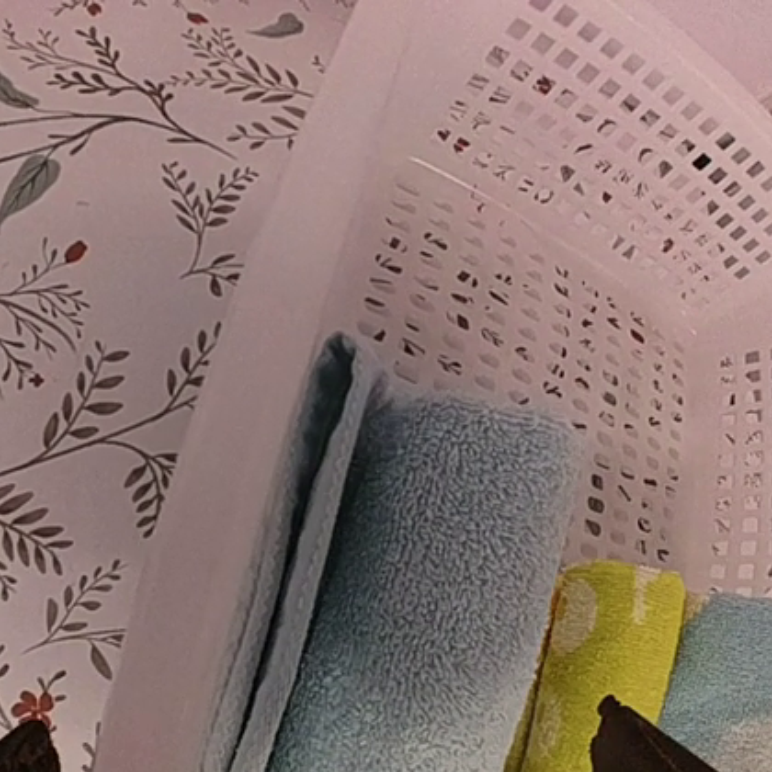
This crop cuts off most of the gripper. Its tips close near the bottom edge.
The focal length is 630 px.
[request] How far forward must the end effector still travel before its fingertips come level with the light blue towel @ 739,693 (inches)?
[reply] 1.6in
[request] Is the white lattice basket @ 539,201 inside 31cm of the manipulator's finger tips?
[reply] Yes
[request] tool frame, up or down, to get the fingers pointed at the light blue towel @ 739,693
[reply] Down
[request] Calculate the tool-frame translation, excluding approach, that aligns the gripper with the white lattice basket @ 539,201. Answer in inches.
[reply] 3.8in right; 2.9in up
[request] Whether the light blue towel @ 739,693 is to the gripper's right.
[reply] Yes
